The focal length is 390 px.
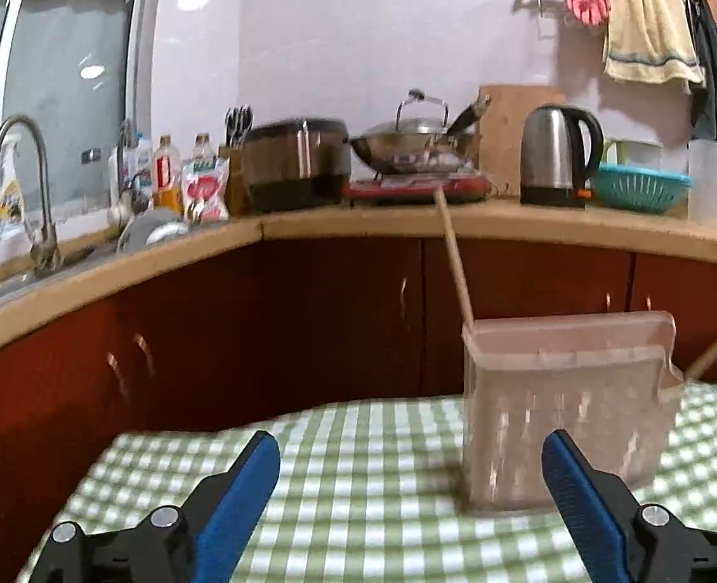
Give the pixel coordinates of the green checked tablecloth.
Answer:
(348, 559)

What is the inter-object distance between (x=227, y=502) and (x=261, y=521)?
0.802 feet

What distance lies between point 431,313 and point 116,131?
123.7cm

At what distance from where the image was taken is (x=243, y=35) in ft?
4.357

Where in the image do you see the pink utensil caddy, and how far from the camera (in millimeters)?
[563,413], 216 millimeters

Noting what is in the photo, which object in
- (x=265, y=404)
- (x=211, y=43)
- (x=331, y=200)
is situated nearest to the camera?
(x=265, y=404)

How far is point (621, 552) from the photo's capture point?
5.2 centimetres

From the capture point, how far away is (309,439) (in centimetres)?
38.5

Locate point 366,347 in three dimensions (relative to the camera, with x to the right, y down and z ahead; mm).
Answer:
(15, 111, 776)

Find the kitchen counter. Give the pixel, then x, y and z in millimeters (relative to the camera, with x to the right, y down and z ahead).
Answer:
(539,228), at (277, -103, 557)

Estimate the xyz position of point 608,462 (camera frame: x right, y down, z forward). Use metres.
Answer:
(0.184, 0.125, 0.228)

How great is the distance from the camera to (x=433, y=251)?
25.97 inches

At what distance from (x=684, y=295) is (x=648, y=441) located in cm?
41.3

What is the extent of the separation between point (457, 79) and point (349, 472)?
112.5cm

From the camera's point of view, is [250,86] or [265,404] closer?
[265,404]

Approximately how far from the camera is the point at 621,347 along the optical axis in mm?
258

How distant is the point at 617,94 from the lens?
0.838 m

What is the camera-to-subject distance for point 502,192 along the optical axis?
1.011 metres

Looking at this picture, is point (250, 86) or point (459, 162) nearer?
point (459, 162)

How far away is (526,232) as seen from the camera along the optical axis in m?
0.567
